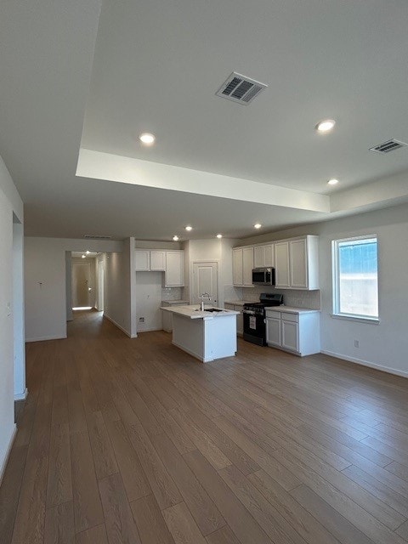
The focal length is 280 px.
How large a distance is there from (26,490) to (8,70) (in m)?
2.69

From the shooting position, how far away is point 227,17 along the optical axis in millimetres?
1408

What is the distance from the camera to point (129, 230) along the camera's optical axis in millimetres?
6199

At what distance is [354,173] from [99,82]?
125 inches

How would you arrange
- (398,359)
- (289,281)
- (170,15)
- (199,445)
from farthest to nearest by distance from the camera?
(289,281) > (398,359) > (199,445) > (170,15)

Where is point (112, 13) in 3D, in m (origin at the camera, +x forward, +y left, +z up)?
(1.37, 0.45, 1.27)

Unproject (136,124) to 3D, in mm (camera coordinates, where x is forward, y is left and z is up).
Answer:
(2355, 569, 1243)

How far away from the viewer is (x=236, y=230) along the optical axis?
647cm

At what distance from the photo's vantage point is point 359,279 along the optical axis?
4.89m

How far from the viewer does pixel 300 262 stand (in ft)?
18.4

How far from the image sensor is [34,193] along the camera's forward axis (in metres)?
3.37

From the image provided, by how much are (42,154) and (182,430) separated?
2842mm

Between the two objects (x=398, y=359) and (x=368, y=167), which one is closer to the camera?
(x=368, y=167)

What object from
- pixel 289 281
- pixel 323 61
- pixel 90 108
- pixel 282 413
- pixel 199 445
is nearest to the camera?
pixel 323 61

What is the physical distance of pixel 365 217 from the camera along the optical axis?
4.69 meters

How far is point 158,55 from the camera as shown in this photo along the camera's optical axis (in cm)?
165

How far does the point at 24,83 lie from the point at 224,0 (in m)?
1.09

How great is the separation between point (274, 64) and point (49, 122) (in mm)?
1483

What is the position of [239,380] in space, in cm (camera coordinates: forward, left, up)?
(417, -53, -162)

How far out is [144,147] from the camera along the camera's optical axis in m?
2.79

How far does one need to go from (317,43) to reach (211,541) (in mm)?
2925

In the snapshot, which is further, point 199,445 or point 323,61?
point 199,445
